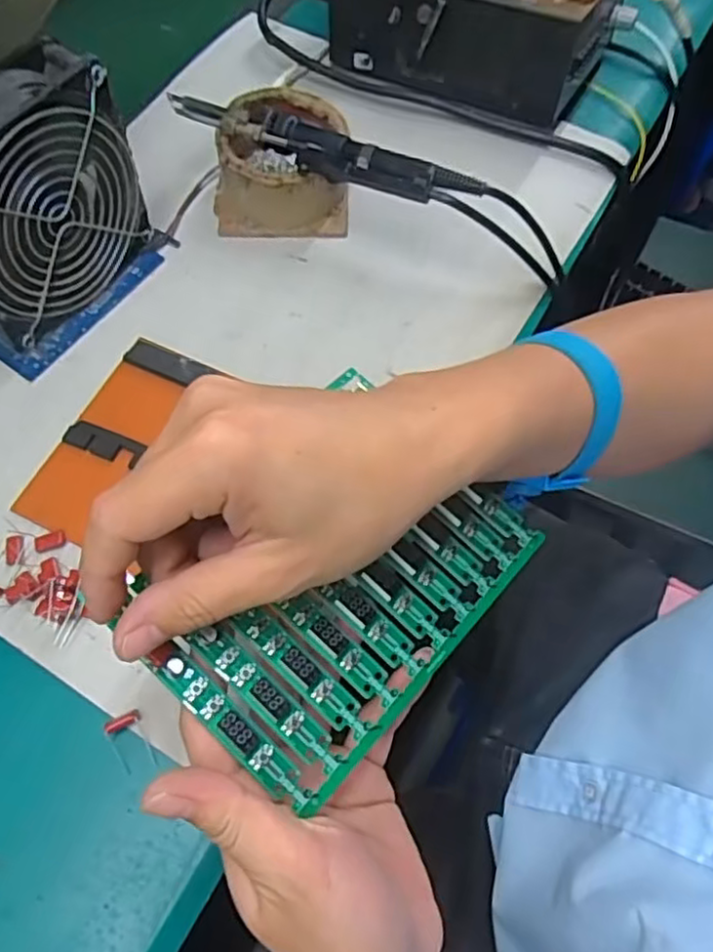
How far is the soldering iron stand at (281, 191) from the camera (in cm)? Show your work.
Edges: (281, 86), (281, 237)
Actual span across the view ≈ 10.0 cm
Span in pixels = 237 - 86 = 151 px
Focal length ≈ 680 px
Distance from the camera = focal length × actual span / span in pixels = 680 × 10.0 / 151 = 45.0 cm
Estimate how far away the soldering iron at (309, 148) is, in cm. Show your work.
Edges: (181, 96), (478, 196)
Actual span across the view ≈ 18.9 cm
Span in pixels = √((478 - 181)² + (196 - 96)²) = 313 px
Distance from the camera = focal length × actual span / span in pixels = 680 × 18.9 / 313 = 41.1 cm
